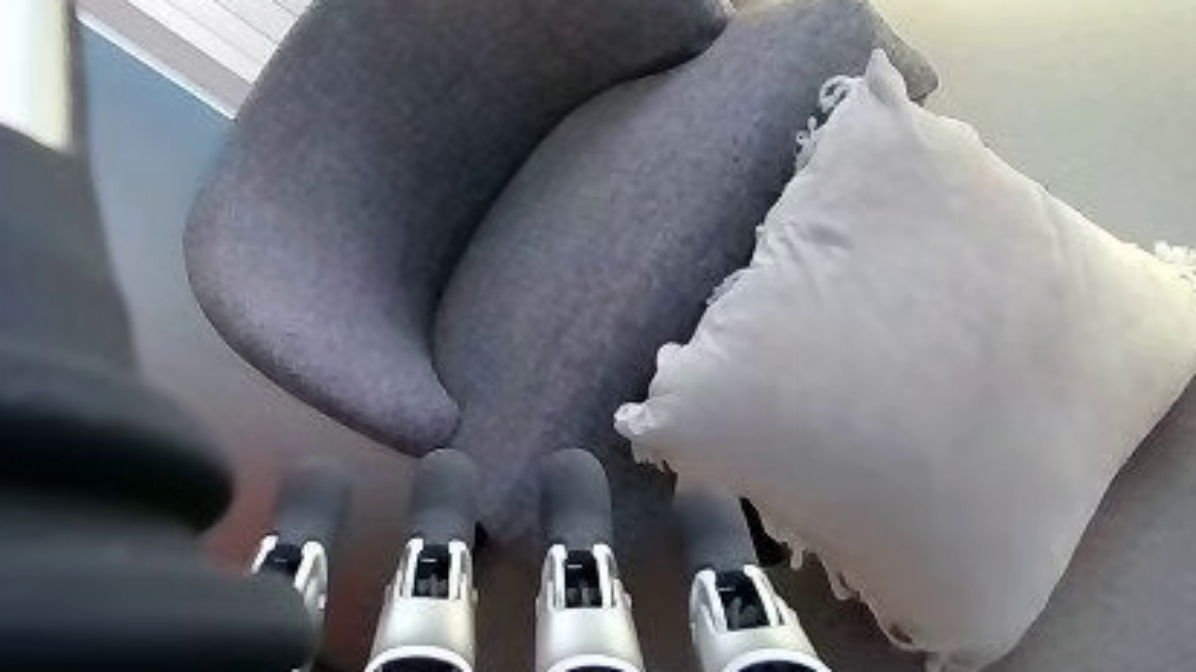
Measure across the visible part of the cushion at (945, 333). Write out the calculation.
Real size ≈ 33.2 cm
Edges: (808, 545), (1038, 190)
Size in the image = √((1038 - 808)² + (545 - 190)²) = 423 px
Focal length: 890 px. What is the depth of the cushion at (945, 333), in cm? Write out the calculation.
Distance from the camera = focal length · real size / size in the image = 890 · 33.2 / 423 = 69.9 cm
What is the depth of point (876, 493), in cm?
70.0
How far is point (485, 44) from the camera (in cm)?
119.8
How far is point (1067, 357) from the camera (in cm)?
67.6
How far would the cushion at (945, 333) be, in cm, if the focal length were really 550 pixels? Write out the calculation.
Distance from the camera = focal length · real size / size in the image = 550 · 33.2 / 423 = 43.2 cm
